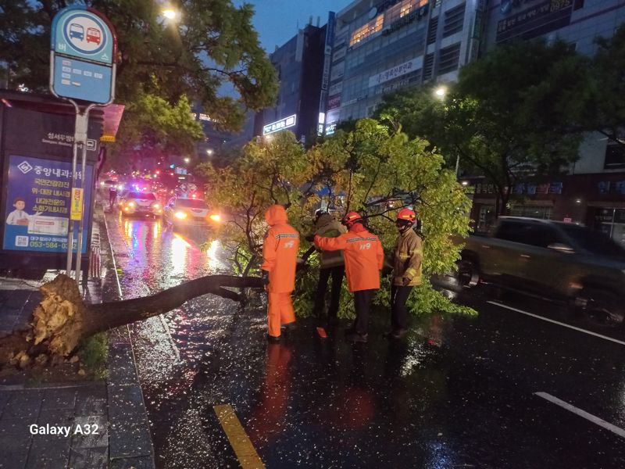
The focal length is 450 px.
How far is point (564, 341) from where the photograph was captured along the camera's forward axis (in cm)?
680

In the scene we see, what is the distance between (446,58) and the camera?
114ft

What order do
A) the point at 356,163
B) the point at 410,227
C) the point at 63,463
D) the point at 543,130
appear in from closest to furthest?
the point at 63,463 → the point at 410,227 → the point at 356,163 → the point at 543,130

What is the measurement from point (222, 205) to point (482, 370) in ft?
15.4

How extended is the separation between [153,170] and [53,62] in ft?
160

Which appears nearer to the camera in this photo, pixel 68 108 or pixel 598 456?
pixel 598 456

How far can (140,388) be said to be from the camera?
13.5 feet

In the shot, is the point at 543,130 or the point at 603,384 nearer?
the point at 603,384

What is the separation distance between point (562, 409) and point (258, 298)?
4.78 metres

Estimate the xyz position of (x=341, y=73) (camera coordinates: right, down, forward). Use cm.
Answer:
(342, -1876, 5272)

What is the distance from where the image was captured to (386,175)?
7.57 m

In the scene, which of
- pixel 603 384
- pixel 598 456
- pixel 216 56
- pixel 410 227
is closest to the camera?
pixel 598 456

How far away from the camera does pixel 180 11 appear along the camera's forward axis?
31.2 ft

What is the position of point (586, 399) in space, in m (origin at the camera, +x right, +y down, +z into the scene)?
(2.85, 1.72, 4.70)

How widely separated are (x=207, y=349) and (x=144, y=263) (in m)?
6.15

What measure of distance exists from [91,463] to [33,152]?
19.1ft

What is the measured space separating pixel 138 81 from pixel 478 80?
13.5m

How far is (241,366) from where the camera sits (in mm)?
4895

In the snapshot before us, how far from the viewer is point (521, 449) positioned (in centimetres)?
363

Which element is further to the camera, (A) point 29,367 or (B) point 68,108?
(B) point 68,108

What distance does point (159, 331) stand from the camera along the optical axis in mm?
5887

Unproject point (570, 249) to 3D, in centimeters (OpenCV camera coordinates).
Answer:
(486, 29, 849)

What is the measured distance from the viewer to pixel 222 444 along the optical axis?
3.39m
